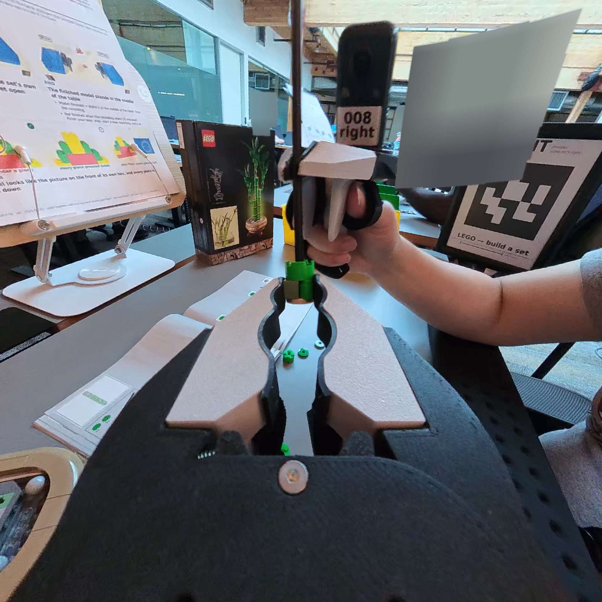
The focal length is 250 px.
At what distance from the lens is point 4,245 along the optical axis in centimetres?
28.6

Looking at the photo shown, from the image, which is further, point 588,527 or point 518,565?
point 588,527

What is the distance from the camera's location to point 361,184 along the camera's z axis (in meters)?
0.168

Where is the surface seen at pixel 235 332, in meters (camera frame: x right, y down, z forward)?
(-0.024, 0.012, 0.093)

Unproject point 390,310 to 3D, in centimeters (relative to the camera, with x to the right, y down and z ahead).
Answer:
(16.9, 1.9, 47.6)

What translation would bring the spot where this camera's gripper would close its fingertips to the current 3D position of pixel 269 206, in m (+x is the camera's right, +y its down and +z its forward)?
(-0.075, -0.216, 0.460)

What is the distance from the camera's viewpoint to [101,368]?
0.308 metres

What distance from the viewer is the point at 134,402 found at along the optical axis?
6.9 cm

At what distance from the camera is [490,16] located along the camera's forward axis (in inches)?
168.48

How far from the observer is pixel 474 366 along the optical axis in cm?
34.4

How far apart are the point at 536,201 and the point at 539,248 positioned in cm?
10.5

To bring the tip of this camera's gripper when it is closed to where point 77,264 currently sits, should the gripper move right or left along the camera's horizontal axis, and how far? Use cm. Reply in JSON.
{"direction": "left", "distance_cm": 43.6}

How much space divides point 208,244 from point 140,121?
0.740 ft

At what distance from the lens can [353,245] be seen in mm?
232

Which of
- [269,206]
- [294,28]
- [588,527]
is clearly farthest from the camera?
[269,206]

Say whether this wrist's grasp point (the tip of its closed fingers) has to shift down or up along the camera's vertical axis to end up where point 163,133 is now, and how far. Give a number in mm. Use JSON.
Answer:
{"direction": "up", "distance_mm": 298}

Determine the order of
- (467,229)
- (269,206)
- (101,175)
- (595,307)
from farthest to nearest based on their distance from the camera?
(467,229) → (269,206) → (101,175) → (595,307)

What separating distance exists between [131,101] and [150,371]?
435 mm

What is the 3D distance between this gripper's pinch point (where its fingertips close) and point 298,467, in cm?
11.2

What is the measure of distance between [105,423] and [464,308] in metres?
0.435

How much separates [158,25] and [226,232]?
18.795ft

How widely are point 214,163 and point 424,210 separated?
2.784ft

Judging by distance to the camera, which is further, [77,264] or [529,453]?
[77,264]

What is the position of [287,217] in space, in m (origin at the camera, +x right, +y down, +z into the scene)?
(-0.010, -0.065, 0.196)

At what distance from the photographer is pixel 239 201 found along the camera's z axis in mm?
541

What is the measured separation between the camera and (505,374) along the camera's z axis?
338 mm
